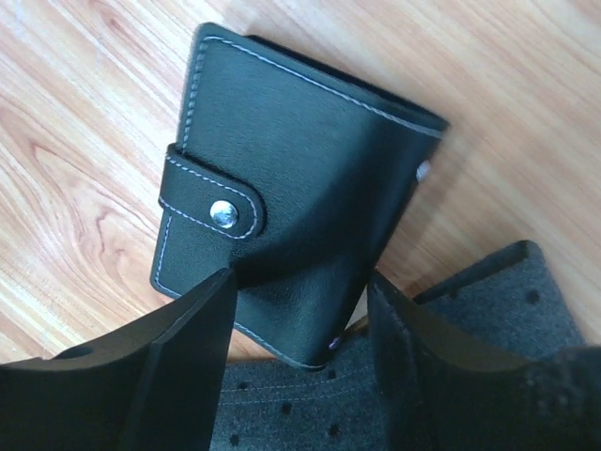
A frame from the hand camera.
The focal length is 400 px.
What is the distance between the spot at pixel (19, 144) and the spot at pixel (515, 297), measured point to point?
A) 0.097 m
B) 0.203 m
B
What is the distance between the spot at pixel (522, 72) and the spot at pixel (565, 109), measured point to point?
0.017 m.
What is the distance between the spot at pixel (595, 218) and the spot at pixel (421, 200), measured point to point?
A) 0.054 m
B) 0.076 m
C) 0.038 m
A
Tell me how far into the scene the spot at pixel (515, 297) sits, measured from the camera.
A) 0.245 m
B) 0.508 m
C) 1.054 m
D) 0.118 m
D
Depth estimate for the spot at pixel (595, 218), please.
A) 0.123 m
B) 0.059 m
A
